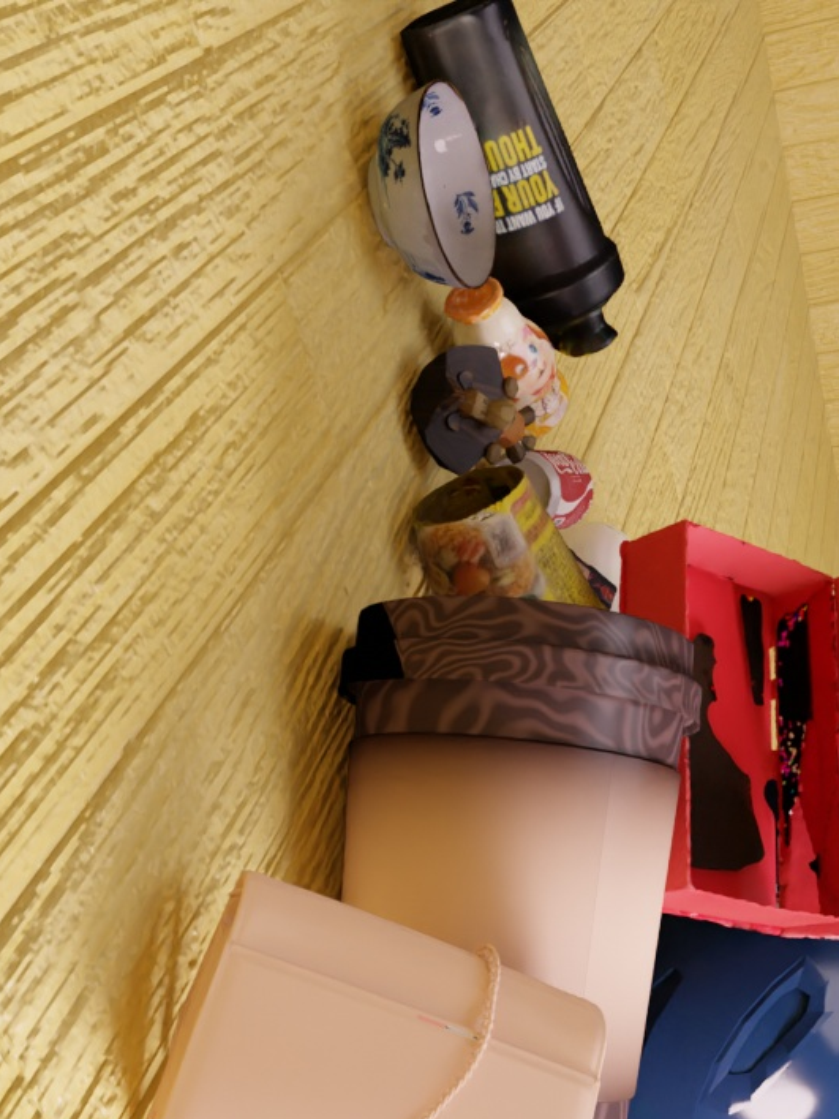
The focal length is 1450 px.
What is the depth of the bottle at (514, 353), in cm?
88.2
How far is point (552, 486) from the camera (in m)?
0.919
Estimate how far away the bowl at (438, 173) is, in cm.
81.0
